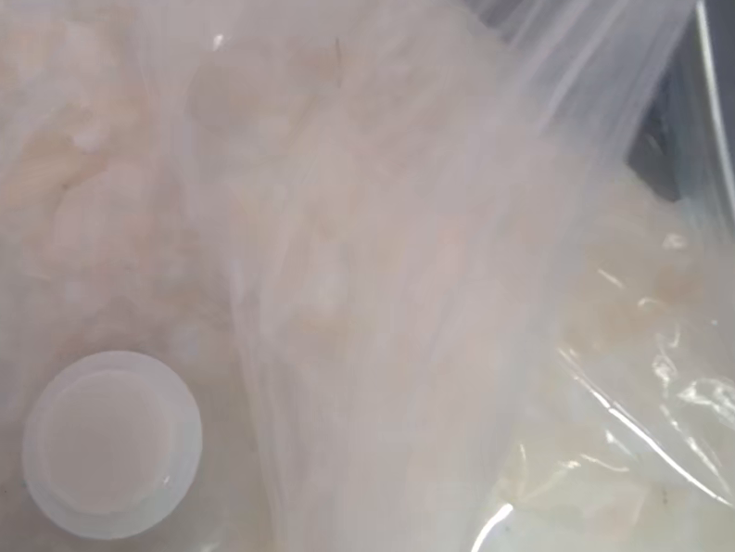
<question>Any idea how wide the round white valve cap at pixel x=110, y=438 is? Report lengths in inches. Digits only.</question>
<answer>2.3</answer>
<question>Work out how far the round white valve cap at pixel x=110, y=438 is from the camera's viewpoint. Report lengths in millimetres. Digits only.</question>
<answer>206</answer>
